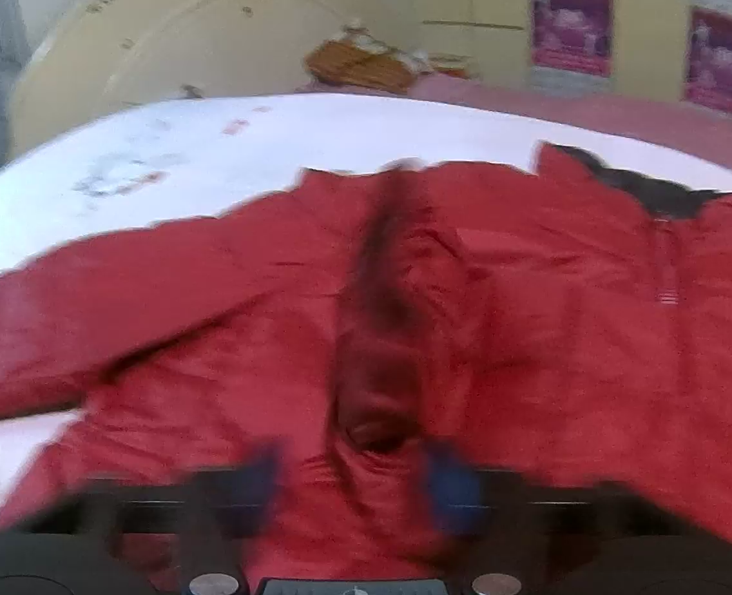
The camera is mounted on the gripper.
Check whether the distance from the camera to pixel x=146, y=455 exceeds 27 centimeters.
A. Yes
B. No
B. No

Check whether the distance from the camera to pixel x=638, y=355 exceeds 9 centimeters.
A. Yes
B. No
A. Yes

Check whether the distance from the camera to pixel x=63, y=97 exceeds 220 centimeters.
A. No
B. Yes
A. No

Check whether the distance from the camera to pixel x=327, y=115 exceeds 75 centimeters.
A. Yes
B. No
B. No

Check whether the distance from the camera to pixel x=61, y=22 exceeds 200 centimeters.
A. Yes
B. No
B. No

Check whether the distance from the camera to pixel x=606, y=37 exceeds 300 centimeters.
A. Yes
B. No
B. No

